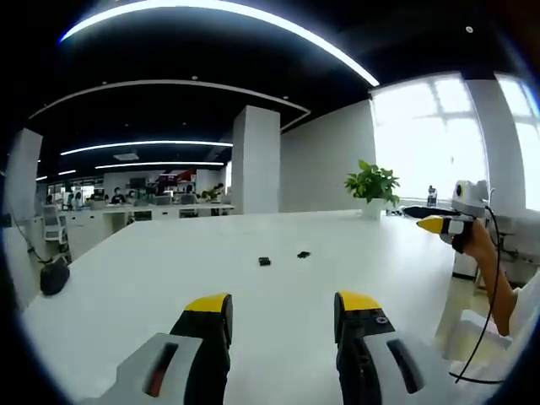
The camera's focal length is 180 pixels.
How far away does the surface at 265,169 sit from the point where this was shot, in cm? 307.1cm.
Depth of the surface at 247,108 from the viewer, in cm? 276.2cm.
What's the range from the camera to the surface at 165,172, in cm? 473.5cm.
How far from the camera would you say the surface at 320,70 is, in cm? 189.3cm.
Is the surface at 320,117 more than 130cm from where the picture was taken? Yes.
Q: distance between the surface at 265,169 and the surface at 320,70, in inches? 75.2in.
